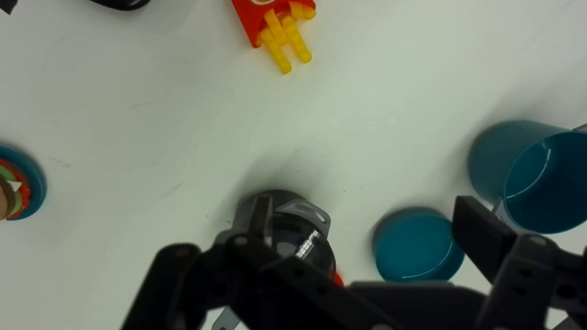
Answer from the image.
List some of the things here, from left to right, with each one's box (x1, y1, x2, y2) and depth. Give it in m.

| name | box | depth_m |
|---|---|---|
| blue plate | [0, 146, 47, 220] | 0.404 |
| blue plate | [372, 208, 465, 282] | 0.447 |

